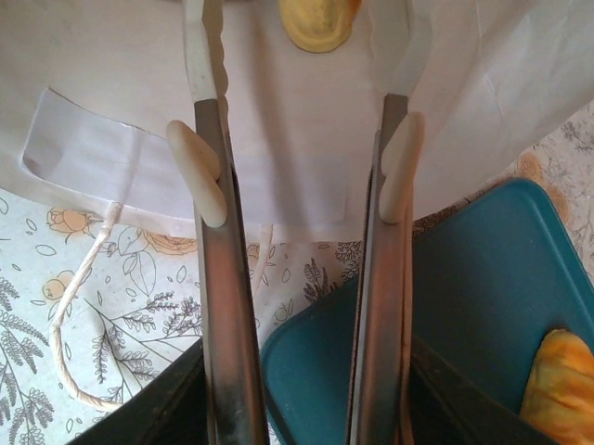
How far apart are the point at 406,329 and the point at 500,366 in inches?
9.67

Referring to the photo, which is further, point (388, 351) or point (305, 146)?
point (305, 146)

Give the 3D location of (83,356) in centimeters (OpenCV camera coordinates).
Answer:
(-11.3, 6.9, 18.9)

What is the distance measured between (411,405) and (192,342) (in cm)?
16.2

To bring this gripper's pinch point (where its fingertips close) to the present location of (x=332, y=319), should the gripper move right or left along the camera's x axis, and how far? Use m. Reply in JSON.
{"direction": "right", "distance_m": 0.020}

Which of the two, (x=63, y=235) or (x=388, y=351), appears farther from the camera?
(x=63, y=235)

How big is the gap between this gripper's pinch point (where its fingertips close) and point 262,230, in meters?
0.13

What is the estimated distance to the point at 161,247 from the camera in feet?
0.68

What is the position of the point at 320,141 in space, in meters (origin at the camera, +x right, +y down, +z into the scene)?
(0.014, -0.054, 0.230)

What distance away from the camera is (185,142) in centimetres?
7.5

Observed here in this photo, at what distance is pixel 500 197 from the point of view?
28.3cm

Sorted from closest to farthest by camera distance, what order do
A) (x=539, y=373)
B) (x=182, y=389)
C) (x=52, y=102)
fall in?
(x=182, y=389) < (x=52, y=102) < (x=539, y=373)

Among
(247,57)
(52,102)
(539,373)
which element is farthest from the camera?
(539,373)

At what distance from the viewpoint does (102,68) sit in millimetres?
200

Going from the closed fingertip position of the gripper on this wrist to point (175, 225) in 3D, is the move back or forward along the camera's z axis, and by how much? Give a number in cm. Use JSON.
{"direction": "forward", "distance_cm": 10.9}

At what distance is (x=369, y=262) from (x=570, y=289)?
306 mm

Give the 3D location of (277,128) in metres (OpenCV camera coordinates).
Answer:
(-0.013, -0.061, 0.227)

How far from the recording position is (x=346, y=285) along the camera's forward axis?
0.23m

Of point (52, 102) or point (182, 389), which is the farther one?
point (52, 102)

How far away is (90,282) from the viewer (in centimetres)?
19.4

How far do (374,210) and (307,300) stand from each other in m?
0.16

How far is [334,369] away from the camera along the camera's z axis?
22.8 cm

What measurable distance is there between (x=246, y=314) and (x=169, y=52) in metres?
0.19

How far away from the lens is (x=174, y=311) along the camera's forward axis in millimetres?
205

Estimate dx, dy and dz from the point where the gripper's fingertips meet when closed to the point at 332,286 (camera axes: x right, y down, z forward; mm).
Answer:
(20, 8, 141)

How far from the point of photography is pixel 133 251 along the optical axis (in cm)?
20.2
